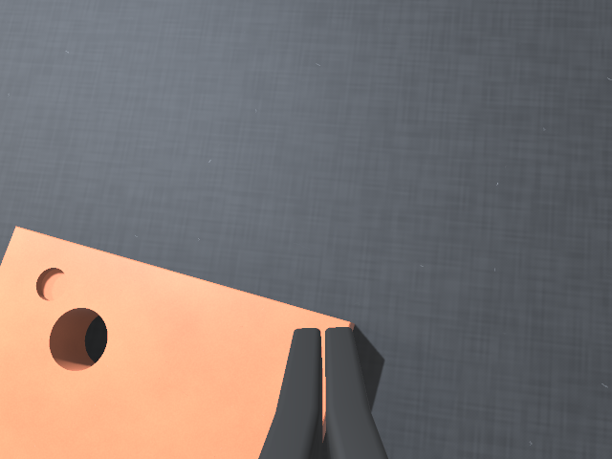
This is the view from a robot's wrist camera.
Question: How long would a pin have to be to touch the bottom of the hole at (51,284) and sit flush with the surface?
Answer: Approx. 0.004 metres

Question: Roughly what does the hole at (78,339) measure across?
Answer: Approx. 0.030 metres

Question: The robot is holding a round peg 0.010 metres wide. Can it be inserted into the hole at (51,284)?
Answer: Yes

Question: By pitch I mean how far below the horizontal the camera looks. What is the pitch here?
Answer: Approx. 75 deg

